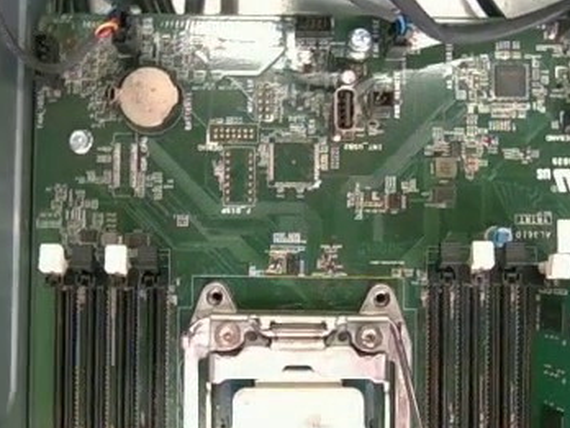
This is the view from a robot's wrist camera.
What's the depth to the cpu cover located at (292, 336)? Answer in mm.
211 mm
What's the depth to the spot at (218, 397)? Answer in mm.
212 mm
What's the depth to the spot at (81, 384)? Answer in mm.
214 mm
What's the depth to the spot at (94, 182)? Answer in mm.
221 mm
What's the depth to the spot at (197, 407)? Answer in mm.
214 mm
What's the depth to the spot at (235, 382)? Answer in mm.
211 mm
